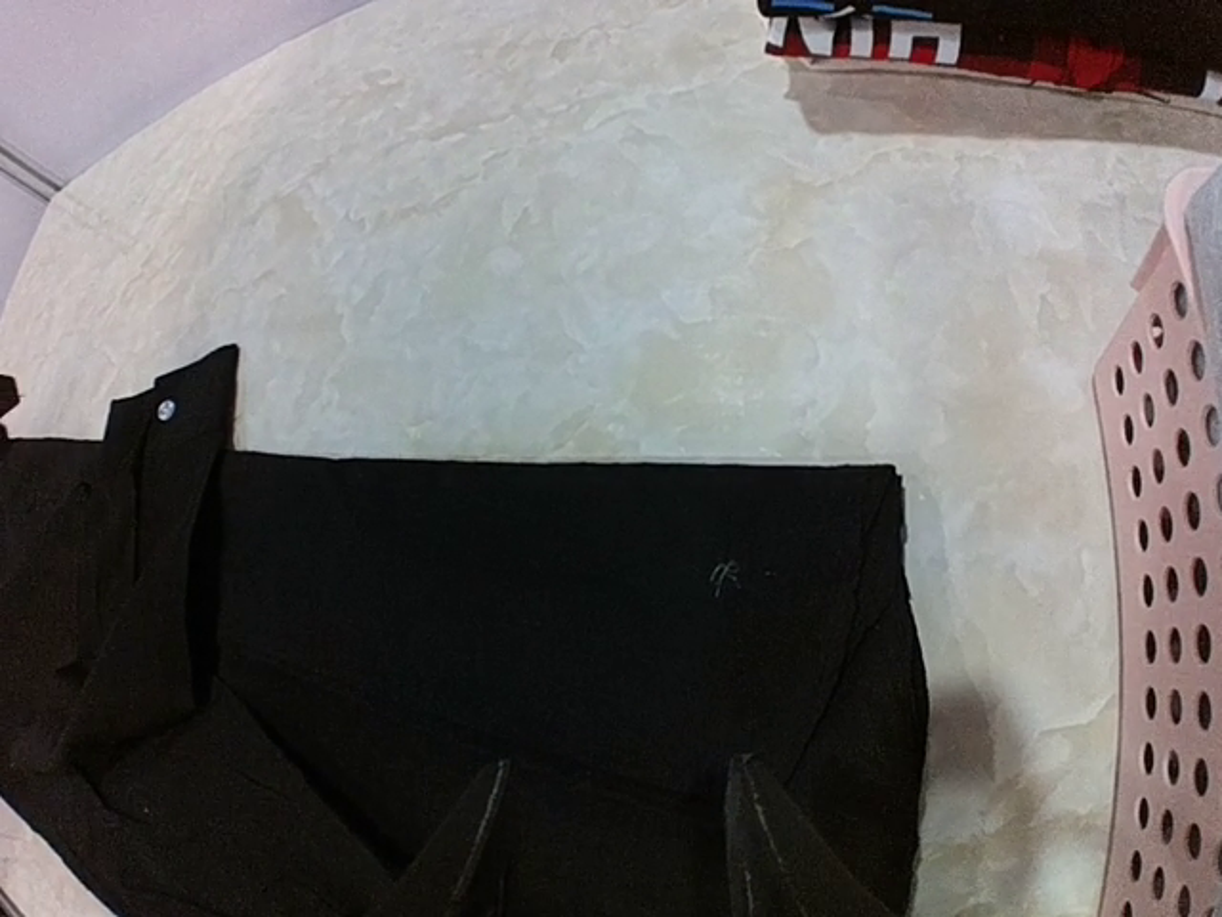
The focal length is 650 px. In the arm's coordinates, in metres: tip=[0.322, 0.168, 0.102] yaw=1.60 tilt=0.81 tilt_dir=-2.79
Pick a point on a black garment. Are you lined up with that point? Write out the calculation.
Black garment: pixel (308, 686)
Spot straight below the gripper: (715, 736)
Gap right in the picture ≈ -0.152 m
Gap up in the picture ≈ 0.009 m
Picture right, in the arm's axes = (cos(yaw), sin(yaw)) = (cos(1.60), sin(1.60)) = (-0.029, 1.000)
Picture up, in the arm's axes = (-sin(yaw), cos(yaw)) = (-1.000, -0.029)
Move = gap right × picture right + gap up × picture up = -0.152 × (-0.029, 1.000) + 0.009 × (-1.000, -0.029) = (-0.005, -0.152) m
Target = tip + move = (0.322, 0.168) + (-0.005, -0.152) = (0.317, 0.016) m
Length of the move = √((-0.005)² + (-0.152)²) = 0.152 m
Lined up (within 0.02 m)? 0.152 ≥ 0.02, so no
